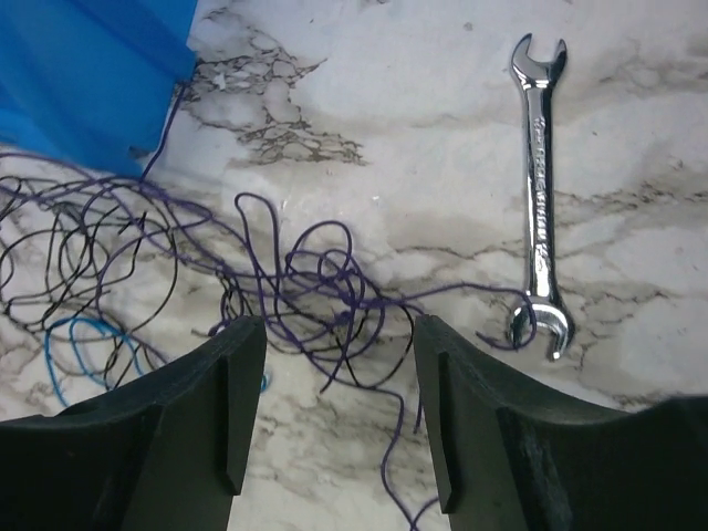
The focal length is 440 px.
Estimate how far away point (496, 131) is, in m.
0.206
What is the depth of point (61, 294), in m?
0.248
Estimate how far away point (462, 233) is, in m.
0.209
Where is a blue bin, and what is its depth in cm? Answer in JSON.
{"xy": [92, 69], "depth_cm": 17.5}
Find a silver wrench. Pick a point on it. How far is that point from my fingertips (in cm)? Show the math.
Where the fingertips would meet: at (339, 325), depth ≈ 14.9 cm
Silver wrench: at (537, 77), depth ≈ 20.0 cm
Forward = object depth - fingertip depth = 20.0 - 14.9 = 5.1 cm
Right of the fingertips ≈ 9.0 cm
Down from the fingertips ≈ -10.8 cm
Total distance = √(forward² + right² + down²) = √(5.1² + 9.0² + (-10.8)²) = 15.0 cm
